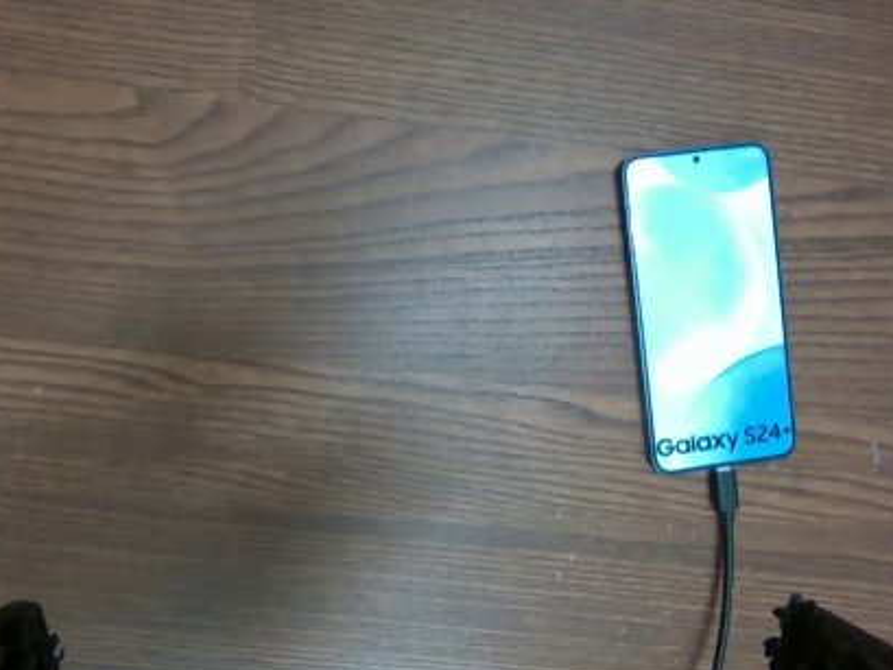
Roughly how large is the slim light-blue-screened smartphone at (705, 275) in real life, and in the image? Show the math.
Real span ≈ 15.5 cm
Opposite edges: (693, 151), (725, 464)
Span in the image = √((725 − 693)² + (464 − 151)²) = 315 px
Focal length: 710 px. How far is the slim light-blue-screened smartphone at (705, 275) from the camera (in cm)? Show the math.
Depth = focal length × real span / span in the image = 710 × 15.5 / 315 = 34.9 cm
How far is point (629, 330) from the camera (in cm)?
35.5
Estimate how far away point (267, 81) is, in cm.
33.4
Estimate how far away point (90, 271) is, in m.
0.334
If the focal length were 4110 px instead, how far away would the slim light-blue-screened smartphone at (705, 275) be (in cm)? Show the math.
Depth = focal length × real span / span in the image = 4110 × 15.5 / 315 = 202.2 cm
